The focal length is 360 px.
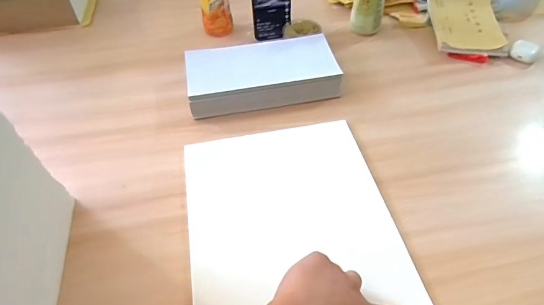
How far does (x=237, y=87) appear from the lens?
0.615 meters

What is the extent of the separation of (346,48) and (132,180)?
48.2 centimetres

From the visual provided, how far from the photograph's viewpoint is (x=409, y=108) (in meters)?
0.618

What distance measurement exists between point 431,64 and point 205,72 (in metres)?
0.424

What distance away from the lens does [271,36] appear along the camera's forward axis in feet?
2.495

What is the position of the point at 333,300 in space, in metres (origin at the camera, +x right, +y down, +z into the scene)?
(0.051, 0.122, 0.301)

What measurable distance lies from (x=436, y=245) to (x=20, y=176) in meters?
0.491

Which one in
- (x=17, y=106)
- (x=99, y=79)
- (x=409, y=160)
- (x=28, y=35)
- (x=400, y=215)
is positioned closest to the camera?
(x=400, y=215)

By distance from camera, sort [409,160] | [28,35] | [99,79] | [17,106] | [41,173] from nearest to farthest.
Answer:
[41,173] < [409,160] < [17,106] < [99,79] < [28,35]

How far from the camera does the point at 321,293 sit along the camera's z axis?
0.969ft

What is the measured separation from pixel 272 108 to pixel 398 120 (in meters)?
0.214

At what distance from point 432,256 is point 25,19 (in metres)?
0.909

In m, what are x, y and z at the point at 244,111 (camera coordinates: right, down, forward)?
(-0.048, -0.072, 0.634)

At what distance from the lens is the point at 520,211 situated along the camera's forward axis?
493mm

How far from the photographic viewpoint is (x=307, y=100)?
648mm

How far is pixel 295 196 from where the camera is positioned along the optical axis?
53.2 centimetres

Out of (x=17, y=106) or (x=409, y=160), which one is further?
(x=17, y=106)

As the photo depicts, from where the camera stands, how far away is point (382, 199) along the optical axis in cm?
49.5

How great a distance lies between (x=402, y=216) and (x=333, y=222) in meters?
0.090

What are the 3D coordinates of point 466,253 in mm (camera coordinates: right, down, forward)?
(246, 129, 462)

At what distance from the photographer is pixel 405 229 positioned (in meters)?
0.467

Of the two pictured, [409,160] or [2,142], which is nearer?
[2,142]

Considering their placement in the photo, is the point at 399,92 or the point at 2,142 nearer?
the point at 2,142
